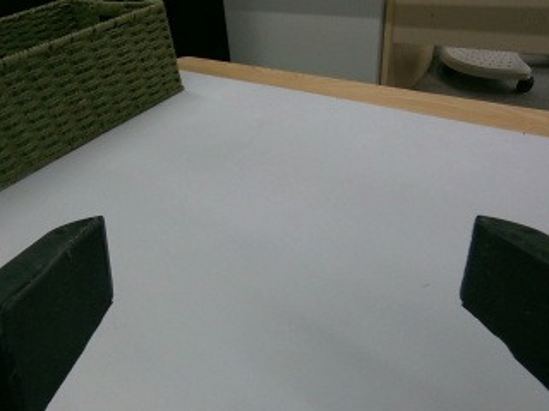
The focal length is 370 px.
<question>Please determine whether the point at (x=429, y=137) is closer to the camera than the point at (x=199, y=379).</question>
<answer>No.</answer>
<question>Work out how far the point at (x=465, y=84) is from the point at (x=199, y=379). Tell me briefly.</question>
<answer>They're about 191.9 cm apart.</answer>
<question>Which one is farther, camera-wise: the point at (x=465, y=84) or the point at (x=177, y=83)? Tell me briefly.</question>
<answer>The point at (x=465, y=84) is further.</answer>
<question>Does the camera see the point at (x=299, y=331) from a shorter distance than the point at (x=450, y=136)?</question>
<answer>Yes.</answer>
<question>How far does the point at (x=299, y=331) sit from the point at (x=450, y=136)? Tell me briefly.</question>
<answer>It's about 26.2 cm.</answer>
